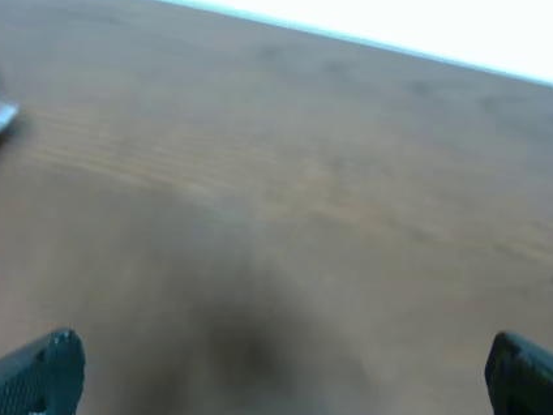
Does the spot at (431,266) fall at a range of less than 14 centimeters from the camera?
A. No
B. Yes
A

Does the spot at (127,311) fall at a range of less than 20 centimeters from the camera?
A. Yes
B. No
B

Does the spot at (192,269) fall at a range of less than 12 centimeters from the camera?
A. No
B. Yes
A

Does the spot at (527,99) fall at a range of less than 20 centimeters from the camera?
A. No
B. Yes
A

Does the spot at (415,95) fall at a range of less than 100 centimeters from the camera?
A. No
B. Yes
B

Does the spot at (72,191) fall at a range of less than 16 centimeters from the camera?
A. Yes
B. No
B

